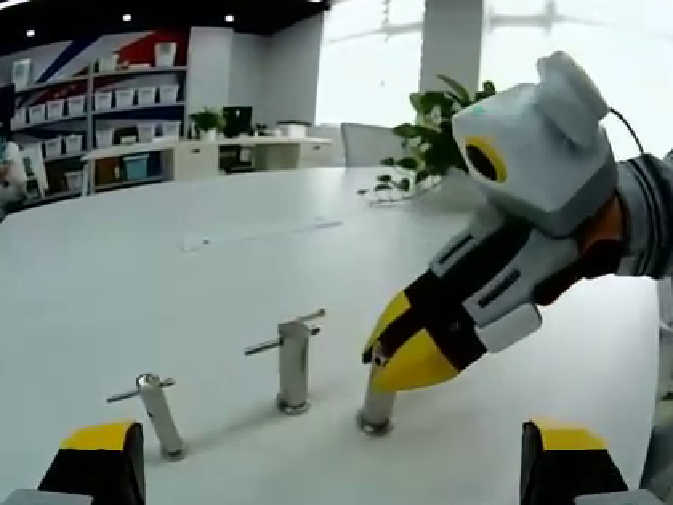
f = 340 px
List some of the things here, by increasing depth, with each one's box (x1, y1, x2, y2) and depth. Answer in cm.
1. green potted plant: [361, 75, 495, 197]; 78.0 cm
2. gray mesh chair: [341, 123, 405, 167]; 143.3 cm
3. white desk: [82, 136, 335, 196]; 250.2 cm
4. green potted plant: [189, 107, 223, 141]; 293.9 cm
5. white storage bin: [93, 91, 114, 111]; 351.4 cm
6. white storage bin: [155, 42, 176, 67]; 383.6 cm
7. white storage bin: [136, 87, 157, 106]; 387.0 cm
8. white storage bin: [159, 85, 179, 104]; 404.8 cm
9. white storage bin: [160, 122, 181, 139]; 425.2 cm

